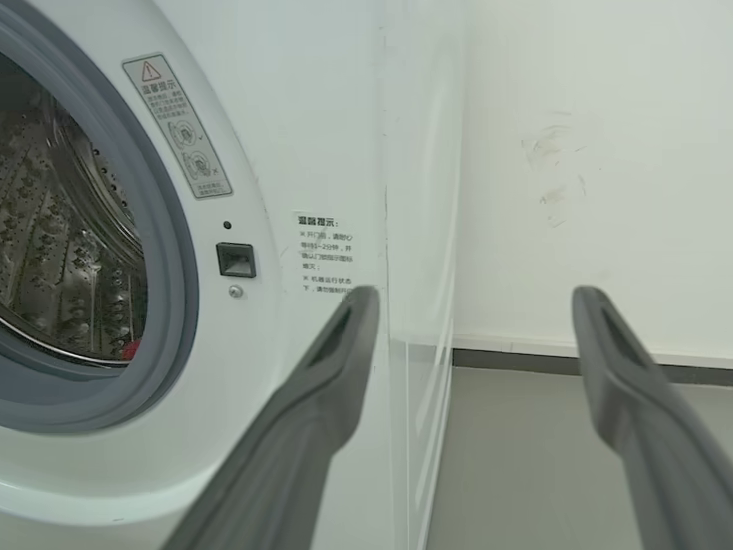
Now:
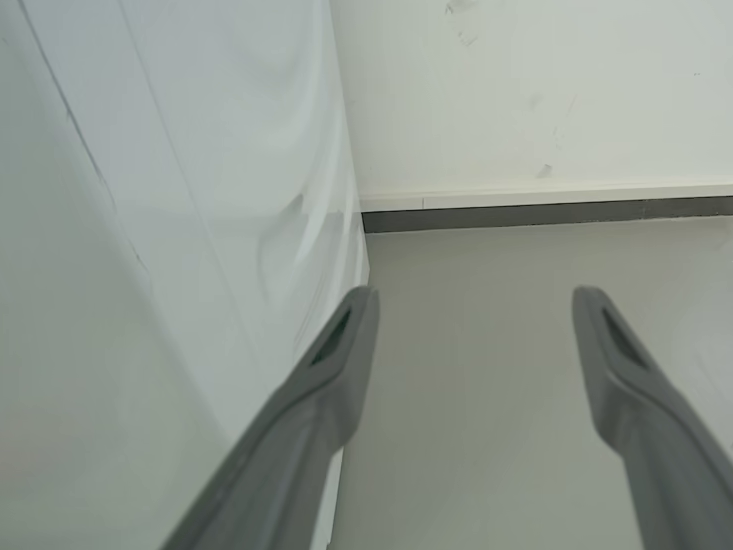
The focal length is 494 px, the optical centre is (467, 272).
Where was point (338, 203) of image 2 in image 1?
[444, 346]
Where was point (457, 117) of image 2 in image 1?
[540, 280]
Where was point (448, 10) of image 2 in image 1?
[544, 202]
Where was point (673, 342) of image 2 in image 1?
hidden
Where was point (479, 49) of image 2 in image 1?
[565, 232]
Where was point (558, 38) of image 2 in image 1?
[630, 230]
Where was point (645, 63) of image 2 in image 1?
[703, 255]
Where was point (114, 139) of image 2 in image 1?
[396, 341]
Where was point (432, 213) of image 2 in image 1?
[508, 355]
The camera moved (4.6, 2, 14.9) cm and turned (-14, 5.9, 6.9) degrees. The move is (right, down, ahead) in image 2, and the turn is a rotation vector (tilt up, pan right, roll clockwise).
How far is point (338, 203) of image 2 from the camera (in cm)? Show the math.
Match in image 1: (444, 346)
Lens distortion: small
With the camera's turn undone = (444, 346) rotated by (14, -5.9, -6.9) degrees = (395, 230)
Disparity in x = 395 - 338 = 57 px
Pixels from centre = 395 - 467 = -72 px
Depth = (focal length * move right - pixels from centre * move ahead) / disparity = (494 * 4.6 - (-72) * 14.9) / 57 = (2272.4 - (-1072.8)) / 57 = 3345.2 / 57 = 58.7 cm
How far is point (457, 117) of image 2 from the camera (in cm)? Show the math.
Match in image 1: (540, 280)
Lens distortion: small
With the camera's turn undone = (540, 280) rotated by (14, -5.9, -6.9) degrees = (483, 152)
Disparity in y = 152 - 117 = 35 px
Pixels from centre = 152 - 272 = -120 px
Depth = (focal length * move down - pixels from centre * move ahead) / disparity = (494 * 2 - (-120) * 14.9) / 35 = (988 - (-1788)) / 35 = 2776 / 35 = 79.3 cm
